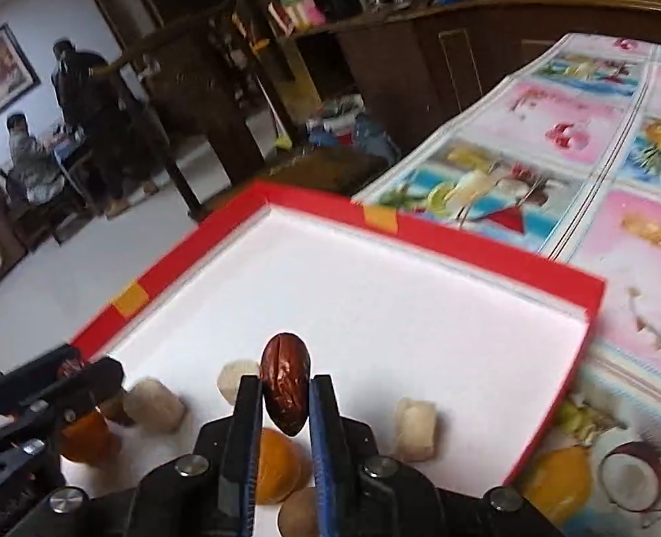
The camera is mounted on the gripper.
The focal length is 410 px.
### Calculate the distance from the brown round fruit seen at <300, 525> to pixel <59, 285>. No need to be exact. Write numbers in words.
ten feet

### Calculate the distance from pixel <256, 423> to pixel <127, 21>. No need to be exact. Write numbers in words.
seventeen feet

### Calculate the distance from pixel <57, 304> to pixel <416, 193>. No need to be exact. Write numbers in words.
nine feet

### Calculate the distance from pixel <30, 336> to pixel <32, 109>. No need to be exact. Write numbers in words.
ten feet

